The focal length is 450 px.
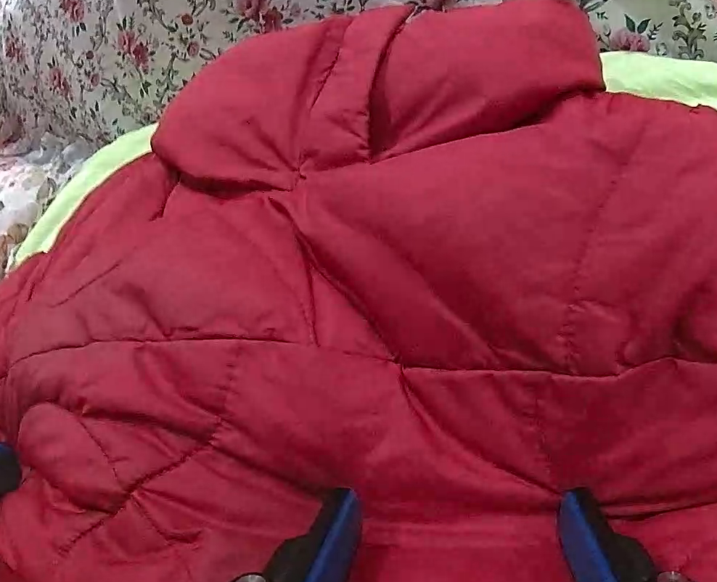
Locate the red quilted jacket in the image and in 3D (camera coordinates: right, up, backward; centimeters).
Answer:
(447, 292), at (2.6, 0.0, -12.8)

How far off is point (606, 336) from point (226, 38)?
0.387m

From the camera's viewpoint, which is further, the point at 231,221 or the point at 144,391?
the point at 231,221

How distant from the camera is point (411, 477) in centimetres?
10.7

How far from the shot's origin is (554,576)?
84 millimetres

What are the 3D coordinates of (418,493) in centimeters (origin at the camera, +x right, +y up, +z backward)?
(1.4, -5.2, -10.7)

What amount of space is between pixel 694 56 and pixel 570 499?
33.3cm

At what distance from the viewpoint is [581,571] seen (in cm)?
7.4

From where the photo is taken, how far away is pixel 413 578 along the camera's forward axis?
0.311ft

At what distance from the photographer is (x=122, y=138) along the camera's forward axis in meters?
0.421

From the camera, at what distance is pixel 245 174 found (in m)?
0.226

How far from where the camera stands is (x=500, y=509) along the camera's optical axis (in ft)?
0.332

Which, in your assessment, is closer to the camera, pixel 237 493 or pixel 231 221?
pixel 237 493

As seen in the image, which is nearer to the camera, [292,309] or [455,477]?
[455,477]

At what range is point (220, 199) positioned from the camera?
0.755 ft

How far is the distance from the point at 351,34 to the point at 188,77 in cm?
23.6

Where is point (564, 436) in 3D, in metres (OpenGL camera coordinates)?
(0.052, -0.036, -0.101)

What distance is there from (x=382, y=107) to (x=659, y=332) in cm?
15.6
